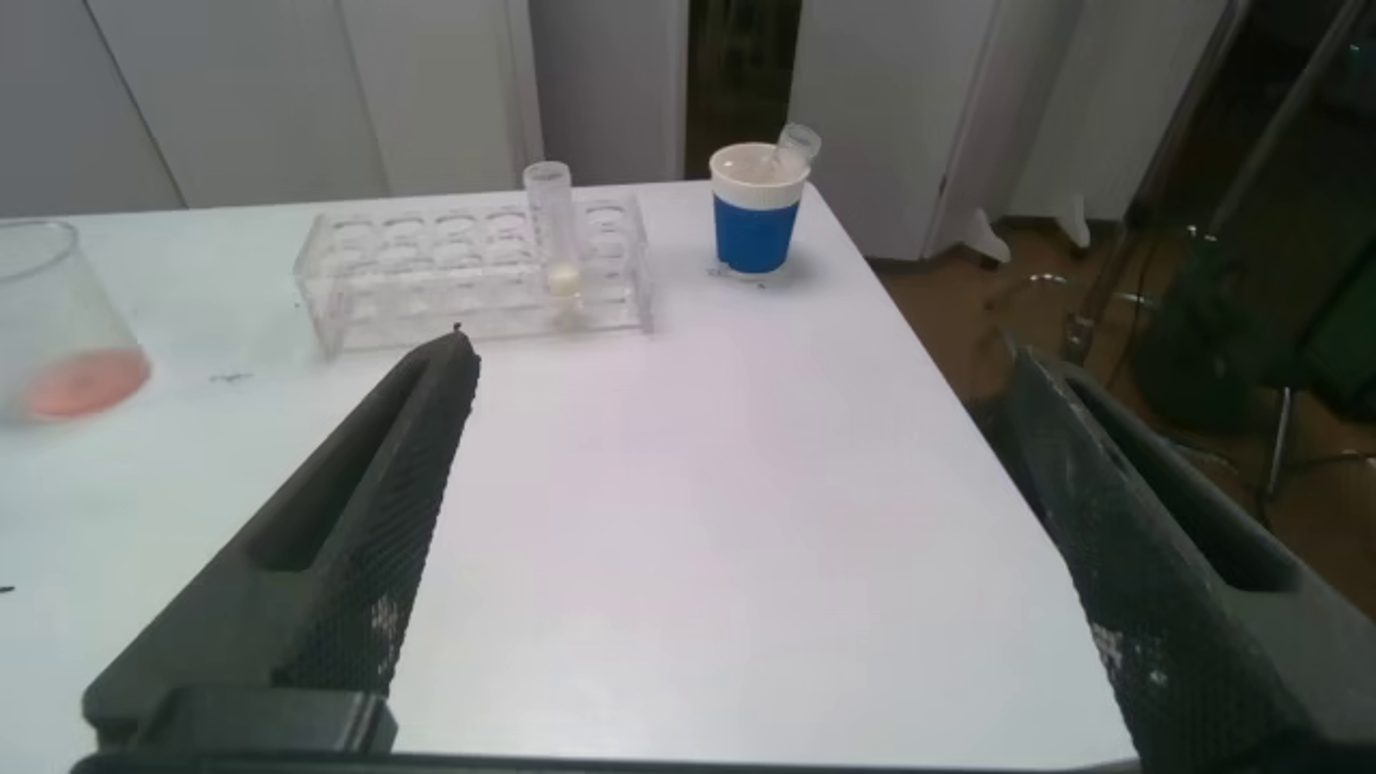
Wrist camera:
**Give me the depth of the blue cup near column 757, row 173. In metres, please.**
0.547 metres

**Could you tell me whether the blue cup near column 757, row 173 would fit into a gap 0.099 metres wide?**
Yes

